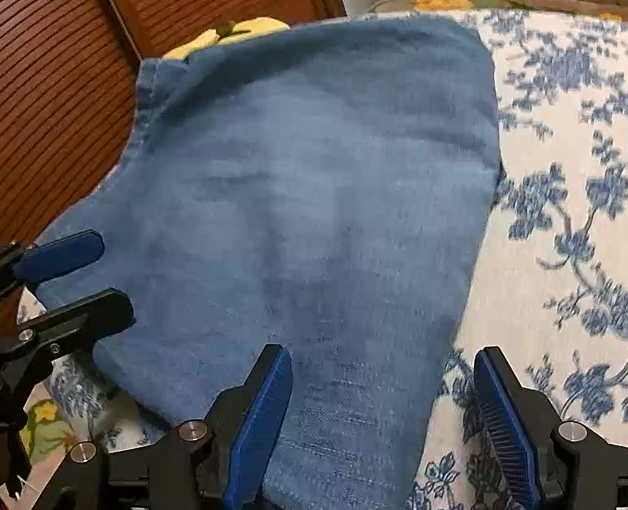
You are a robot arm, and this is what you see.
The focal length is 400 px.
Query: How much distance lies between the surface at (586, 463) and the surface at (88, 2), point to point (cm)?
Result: 100.3
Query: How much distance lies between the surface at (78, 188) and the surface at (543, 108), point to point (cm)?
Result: 87.7
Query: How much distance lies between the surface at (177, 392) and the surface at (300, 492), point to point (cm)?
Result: 5.6
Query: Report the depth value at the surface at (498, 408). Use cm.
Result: 8.6
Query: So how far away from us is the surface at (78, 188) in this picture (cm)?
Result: 77.6
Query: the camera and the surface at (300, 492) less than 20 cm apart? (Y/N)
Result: Y
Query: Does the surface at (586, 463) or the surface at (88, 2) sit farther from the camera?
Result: surface at (88, 2)
